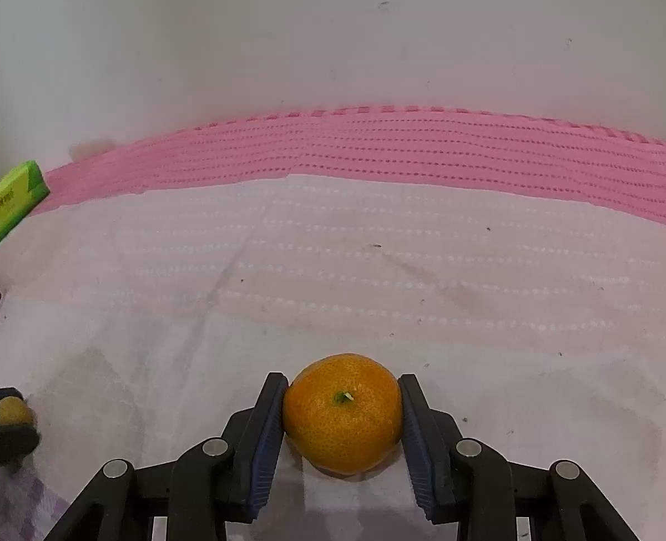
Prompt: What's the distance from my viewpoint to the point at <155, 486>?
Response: 0.063 m

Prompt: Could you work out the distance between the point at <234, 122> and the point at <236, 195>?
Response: 0.177 m

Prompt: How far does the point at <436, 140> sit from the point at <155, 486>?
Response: 0.299 m

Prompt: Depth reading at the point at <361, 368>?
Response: 0.102 m

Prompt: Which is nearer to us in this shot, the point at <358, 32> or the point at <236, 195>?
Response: The point at <236, 195>

